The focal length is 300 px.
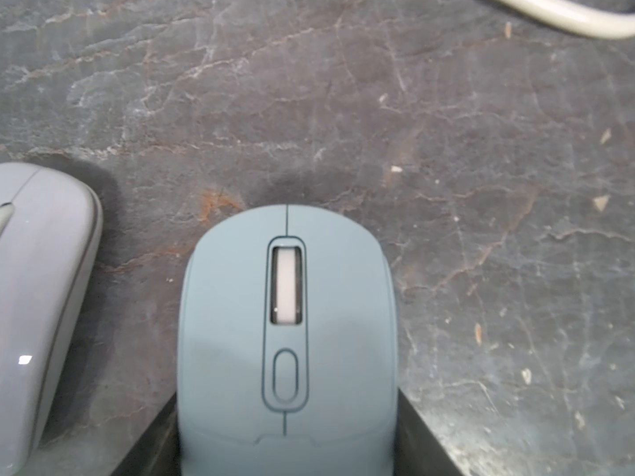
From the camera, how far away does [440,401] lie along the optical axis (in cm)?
11.5

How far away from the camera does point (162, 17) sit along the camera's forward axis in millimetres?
122

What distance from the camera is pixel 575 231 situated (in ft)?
0.400

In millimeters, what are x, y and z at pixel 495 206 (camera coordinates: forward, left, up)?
(121, -67, 11)

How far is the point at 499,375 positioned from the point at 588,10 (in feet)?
0.430

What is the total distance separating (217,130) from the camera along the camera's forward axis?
0.119 metres

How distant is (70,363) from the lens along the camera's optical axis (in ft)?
0.358

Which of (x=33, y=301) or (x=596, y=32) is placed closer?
(x=33, y=301)

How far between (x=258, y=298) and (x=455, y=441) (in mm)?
94

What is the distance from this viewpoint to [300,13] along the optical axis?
12.4 cm

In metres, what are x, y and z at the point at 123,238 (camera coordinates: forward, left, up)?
(0.114, 0.081, 0.000)

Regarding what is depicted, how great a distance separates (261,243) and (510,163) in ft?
0.338

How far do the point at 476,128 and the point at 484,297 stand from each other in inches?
2.39

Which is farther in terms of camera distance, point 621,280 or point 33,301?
point 621,280

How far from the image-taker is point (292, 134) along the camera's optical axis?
0.394 feet

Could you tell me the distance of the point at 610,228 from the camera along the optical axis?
0.401ft
